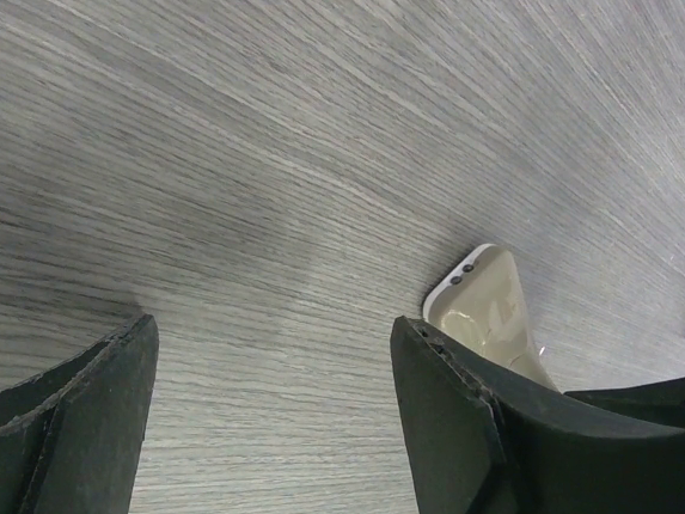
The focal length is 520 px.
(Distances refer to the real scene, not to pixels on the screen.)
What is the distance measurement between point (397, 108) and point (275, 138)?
53 millimetres

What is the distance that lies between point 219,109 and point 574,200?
220 mm

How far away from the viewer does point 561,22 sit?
240 millimetres

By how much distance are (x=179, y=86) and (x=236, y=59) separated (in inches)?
0.75

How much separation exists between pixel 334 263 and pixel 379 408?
81 mm

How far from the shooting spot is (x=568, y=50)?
25.0cm

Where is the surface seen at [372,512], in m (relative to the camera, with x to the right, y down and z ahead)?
(0.014, 0.127, 0.256)

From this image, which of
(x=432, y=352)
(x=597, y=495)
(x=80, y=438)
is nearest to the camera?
(x=597, y=495)

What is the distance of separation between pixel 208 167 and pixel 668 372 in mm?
517

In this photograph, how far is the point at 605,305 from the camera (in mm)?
365

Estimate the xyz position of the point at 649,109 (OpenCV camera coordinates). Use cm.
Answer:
(18.0, -8.7, 32.1)

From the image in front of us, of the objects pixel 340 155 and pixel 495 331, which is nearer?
pixel 340 155

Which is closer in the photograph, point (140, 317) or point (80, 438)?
point (80, 438)

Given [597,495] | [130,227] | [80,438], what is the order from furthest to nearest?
[130,227]
[80,438]
[597,495]

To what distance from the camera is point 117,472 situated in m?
0.10

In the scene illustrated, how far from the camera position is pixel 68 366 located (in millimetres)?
98

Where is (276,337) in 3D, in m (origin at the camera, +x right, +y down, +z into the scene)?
(-0.024, 0.029, 0.184)

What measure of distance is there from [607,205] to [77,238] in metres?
0.30

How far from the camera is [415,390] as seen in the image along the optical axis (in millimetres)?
126

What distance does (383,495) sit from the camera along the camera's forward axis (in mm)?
258

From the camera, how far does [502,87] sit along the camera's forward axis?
22.6 centimetres

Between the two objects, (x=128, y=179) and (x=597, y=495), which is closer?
(x=597, y=495)

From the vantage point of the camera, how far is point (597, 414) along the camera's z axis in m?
0.08
